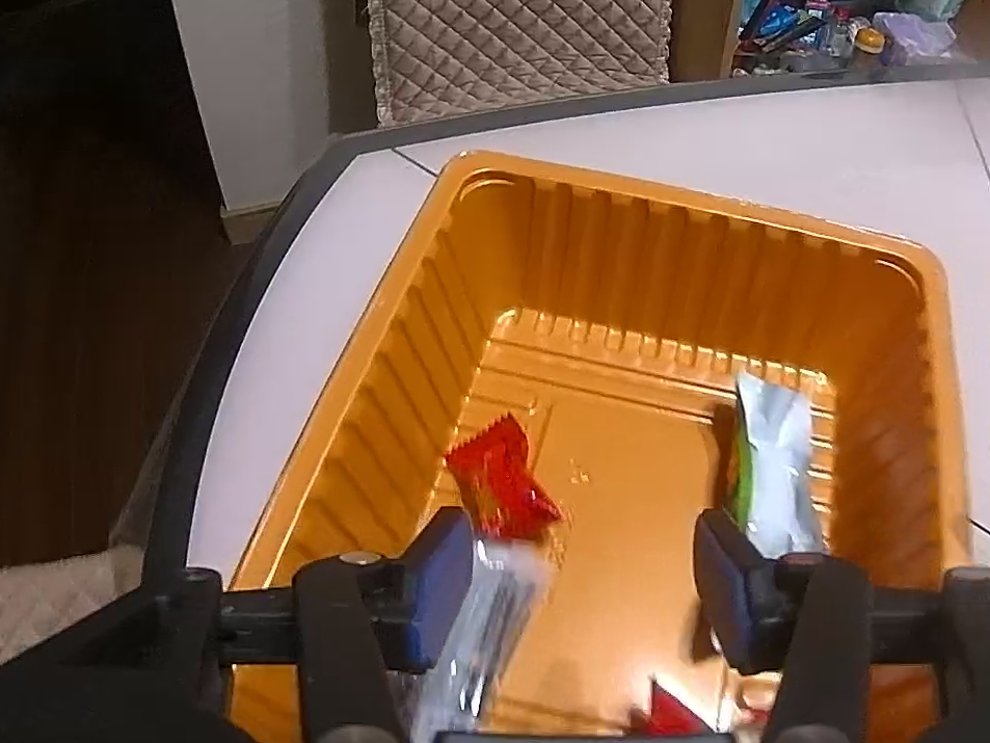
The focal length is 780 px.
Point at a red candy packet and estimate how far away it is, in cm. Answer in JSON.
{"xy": [504, 501], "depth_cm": 27.2}
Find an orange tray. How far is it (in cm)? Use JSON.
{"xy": [603, 309], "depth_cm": 34.6}
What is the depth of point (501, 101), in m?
1.08
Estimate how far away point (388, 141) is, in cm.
43.8
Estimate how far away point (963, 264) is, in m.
0.41
